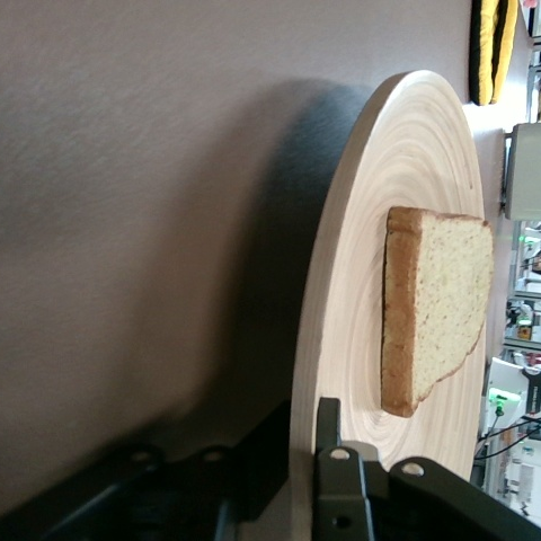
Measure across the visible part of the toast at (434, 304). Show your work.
Real size: about 10.8 cm
Edges: (429, 394), (441, 214)
Size in pixels = sqrt((441 - 429)^2 + (394 - 214)^2) = 180 px
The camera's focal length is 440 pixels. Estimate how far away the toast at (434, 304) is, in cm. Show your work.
Depth = focal length * real size / size in pixels = 440 * 10.8 / 180 = 26.4 cm
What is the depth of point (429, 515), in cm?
10.0
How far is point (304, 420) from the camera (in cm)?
12.6
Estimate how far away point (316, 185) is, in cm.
20.6
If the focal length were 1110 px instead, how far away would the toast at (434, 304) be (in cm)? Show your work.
Depth = focal length * real size / size in pixels = 1110 * 10.8 / 180 = 66.6 cm
